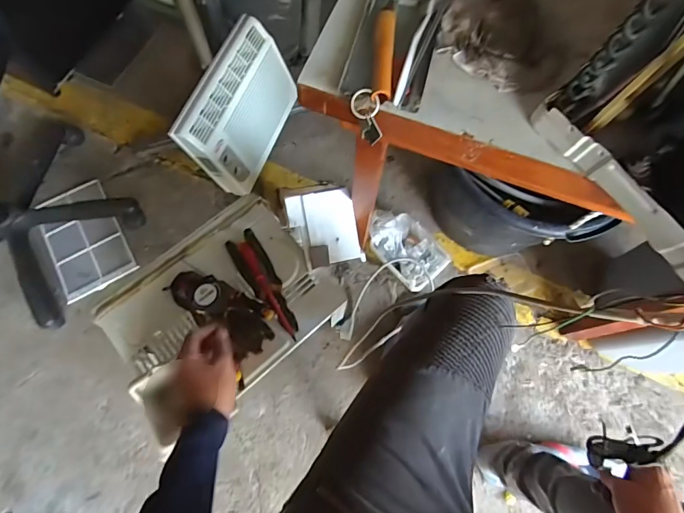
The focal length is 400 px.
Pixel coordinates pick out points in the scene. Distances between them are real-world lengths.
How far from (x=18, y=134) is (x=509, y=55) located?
1451mm

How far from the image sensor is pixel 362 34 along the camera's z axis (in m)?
0.435

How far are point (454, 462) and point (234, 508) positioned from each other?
0.691 metres

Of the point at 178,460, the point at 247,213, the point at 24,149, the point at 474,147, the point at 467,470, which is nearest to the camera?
the point at 474,147

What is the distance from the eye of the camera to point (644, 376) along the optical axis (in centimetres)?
104.1

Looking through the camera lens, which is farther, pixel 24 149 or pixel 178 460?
pixel 24 149

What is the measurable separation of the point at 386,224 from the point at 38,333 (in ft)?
3.103

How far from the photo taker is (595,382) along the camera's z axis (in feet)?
3.464

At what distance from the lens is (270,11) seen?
1141 millimetres

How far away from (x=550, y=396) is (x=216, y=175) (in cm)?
106.1

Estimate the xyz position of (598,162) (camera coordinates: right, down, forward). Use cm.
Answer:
(24.7, -9.1, 37.3)

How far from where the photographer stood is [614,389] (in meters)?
1.049

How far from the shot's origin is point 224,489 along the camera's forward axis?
0.978 m

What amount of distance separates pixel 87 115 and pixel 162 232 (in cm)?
48.2

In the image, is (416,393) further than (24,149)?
No

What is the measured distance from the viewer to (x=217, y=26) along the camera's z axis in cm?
121.8

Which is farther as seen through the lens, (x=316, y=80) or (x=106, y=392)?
(x=106, y=392)

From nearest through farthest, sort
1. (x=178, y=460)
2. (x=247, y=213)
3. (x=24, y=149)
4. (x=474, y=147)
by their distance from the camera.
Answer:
(x=474, y=147)
(x=178, y=460)
(x=247, y=213)
(x=24, y=149)

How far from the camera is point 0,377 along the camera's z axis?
3.469 ft

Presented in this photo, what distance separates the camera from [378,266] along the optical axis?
1.101 m

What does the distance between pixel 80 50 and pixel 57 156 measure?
0.365m

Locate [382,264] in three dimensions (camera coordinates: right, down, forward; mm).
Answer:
(112, 18, 1096)

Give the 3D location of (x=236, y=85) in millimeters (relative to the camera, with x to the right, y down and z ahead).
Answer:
(-275, -449, 1012)
